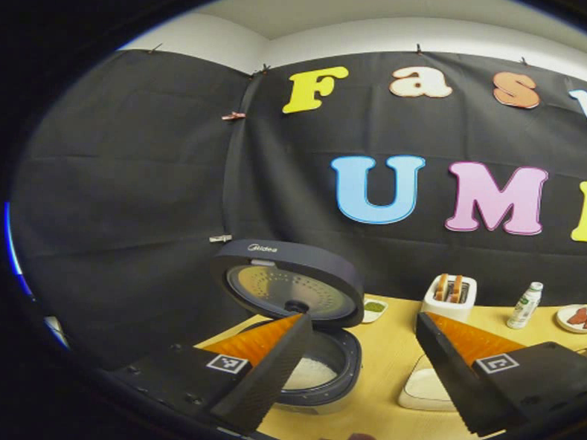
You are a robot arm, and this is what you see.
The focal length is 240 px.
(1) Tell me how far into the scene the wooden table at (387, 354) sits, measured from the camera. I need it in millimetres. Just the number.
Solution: 441
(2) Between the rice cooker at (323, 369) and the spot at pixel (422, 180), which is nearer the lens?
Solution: rice cooker at (323, 369)
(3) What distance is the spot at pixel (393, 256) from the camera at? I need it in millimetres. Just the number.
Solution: 778
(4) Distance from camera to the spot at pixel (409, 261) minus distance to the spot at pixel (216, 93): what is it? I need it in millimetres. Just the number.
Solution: -187
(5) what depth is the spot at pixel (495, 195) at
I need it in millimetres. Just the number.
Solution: 534
